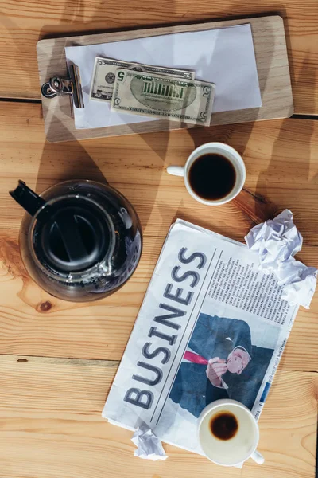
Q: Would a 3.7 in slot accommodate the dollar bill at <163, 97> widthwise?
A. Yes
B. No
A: A
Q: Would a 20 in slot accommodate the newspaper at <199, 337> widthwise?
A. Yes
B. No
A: A
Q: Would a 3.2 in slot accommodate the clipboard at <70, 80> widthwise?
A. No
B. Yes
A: A
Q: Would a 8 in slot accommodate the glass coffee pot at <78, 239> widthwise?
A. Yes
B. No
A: A
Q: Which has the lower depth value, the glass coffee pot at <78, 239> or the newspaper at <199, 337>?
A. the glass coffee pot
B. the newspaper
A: A
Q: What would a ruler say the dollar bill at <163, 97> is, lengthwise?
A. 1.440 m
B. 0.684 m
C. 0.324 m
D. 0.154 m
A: D
